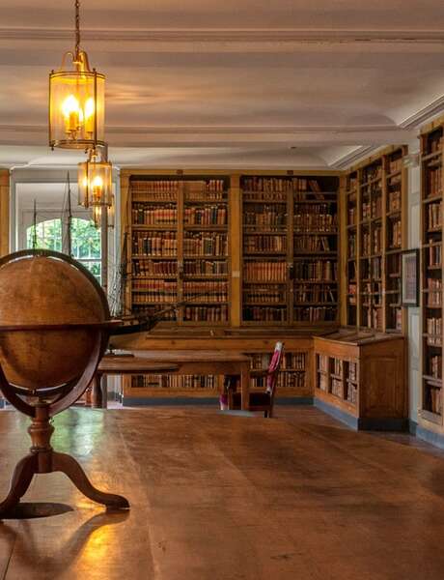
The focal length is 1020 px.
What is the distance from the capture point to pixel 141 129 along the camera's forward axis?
10.6 meters

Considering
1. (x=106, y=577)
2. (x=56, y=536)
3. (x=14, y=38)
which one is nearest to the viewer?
(x=106, y=577)

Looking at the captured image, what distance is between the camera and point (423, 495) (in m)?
1.88

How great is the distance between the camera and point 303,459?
234 centimetres

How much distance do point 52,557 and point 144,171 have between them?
479 inches

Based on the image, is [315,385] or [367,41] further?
[315,385]

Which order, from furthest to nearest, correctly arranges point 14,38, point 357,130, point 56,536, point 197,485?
point 357,130
point 14,38
point 197,485
point 56,536

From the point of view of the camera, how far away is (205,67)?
7465mm

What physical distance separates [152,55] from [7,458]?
185 inches

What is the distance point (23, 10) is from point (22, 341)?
15.8 feet

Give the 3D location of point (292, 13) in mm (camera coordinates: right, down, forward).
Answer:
(428, -1668, 6152)

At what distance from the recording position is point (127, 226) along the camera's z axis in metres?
13.4

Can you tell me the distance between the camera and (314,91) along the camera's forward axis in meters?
8.85

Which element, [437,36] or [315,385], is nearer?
[437,36]

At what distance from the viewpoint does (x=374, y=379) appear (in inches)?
424

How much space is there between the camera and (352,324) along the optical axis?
519 inches

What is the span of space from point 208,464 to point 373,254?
9.73 m

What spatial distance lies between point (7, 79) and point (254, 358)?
5.81 metres

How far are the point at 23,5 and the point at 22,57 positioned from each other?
733 mm

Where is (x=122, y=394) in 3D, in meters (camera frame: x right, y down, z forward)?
(-1.29, 1.35, 13.17)

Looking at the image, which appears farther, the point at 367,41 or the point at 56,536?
the point at 367,41

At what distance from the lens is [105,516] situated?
1719 mm

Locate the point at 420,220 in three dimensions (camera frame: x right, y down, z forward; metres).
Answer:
(1.89, -0.66, 9.70)
